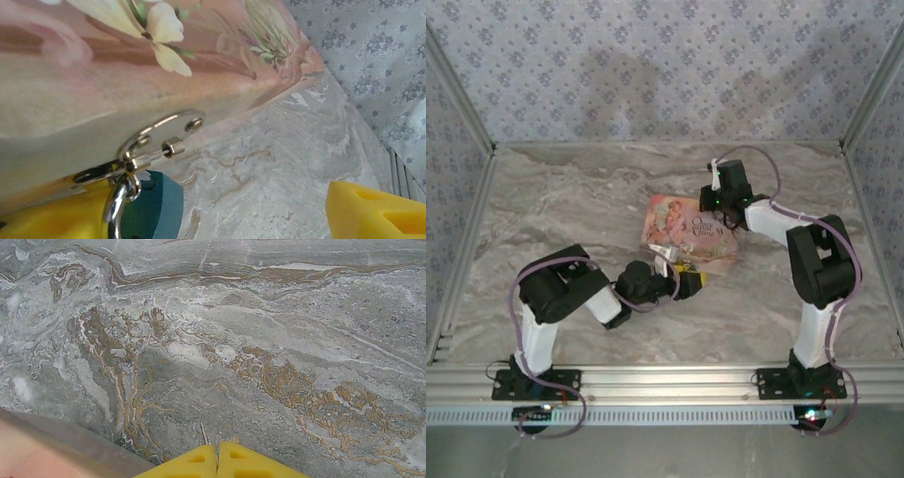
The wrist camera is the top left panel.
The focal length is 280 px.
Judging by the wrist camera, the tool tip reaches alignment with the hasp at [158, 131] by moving up.
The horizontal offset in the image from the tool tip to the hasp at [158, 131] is 0.016 m to the left.
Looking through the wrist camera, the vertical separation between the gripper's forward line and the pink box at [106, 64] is 0.056 m up.
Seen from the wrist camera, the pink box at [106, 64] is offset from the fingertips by 0.021 m to the left.
